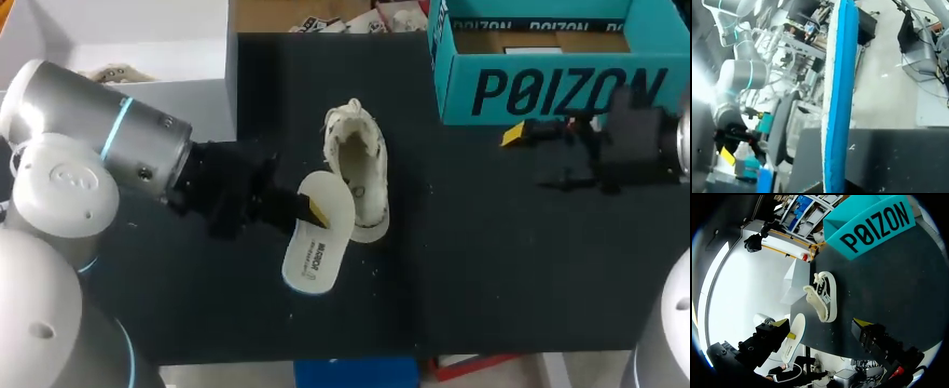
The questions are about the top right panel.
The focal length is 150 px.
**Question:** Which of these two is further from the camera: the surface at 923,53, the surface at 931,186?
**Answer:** The surface at 923,53.

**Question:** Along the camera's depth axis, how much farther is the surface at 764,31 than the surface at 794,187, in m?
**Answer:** About 1.331 meters.

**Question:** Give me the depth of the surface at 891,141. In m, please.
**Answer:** About 0.231 meters.

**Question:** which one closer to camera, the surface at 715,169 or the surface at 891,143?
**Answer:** The surface at 891,143.

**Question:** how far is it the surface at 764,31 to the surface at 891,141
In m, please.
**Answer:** About 2.138 meters.

